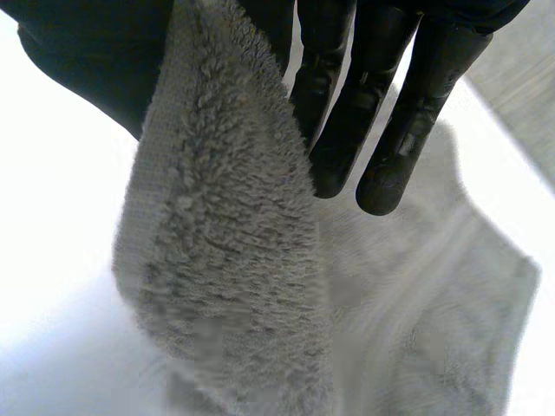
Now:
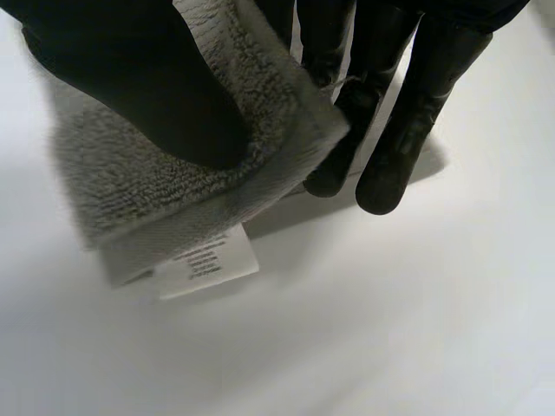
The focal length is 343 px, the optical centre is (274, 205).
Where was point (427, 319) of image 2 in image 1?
out of view
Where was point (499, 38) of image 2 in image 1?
[527, 232]
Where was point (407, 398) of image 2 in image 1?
out of view
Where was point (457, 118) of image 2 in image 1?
[518, 353]
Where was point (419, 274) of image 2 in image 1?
out of view
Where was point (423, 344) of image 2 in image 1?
out of view
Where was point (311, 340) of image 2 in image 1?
out of view
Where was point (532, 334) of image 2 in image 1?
out of view
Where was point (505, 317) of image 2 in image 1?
out of view
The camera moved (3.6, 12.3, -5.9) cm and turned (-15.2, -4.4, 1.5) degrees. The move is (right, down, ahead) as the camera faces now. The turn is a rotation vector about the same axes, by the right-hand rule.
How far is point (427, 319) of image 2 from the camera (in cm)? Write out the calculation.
Match in image 1: out of view, so can't triangulate
Depth ≈ 28.2 cm
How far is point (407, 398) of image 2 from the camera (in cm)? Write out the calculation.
Match in image 1: out of view, so can't triangulate
Depth ≈ 26.2 cm
